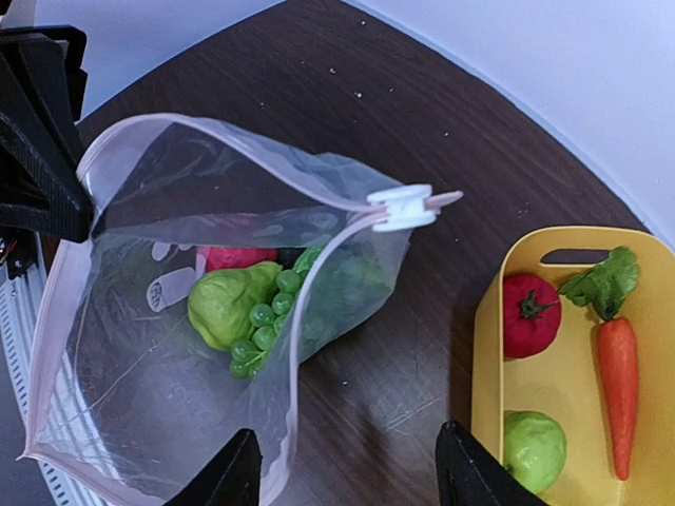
[request] The carrot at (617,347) would vanish from the frame earliest under a pan in which direction, left or right?
(A) left
(B) right
[reply] (A)
[request] If you had to point to where the carrot is, would you point right or left of centre?
(A) left
(B) right
[reply] (B)
[request] Which side of the red tomato at (533,311) do I nudge, right or left, so it ends up closer to the middle of the image?
(A) right
(B) left
[reply] (A)
